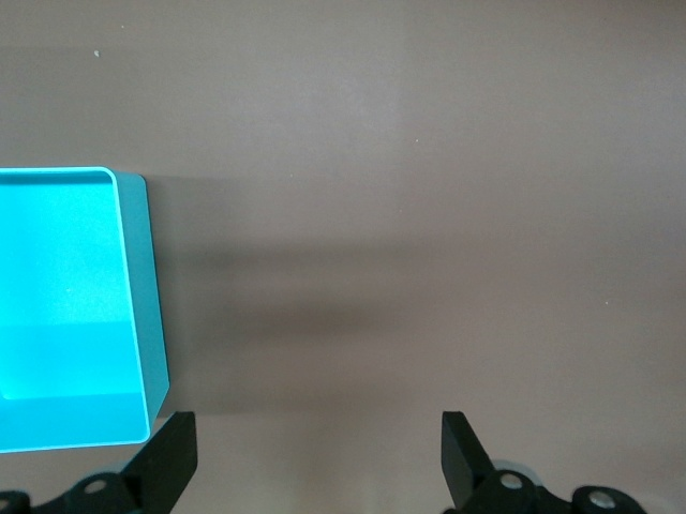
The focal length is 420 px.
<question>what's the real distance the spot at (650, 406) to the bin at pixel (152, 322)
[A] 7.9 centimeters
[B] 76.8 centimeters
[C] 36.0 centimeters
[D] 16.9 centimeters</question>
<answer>B</answer>
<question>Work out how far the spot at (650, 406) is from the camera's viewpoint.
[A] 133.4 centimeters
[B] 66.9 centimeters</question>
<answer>B</answer>
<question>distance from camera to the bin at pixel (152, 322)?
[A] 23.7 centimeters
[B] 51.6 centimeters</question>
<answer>B</answer>
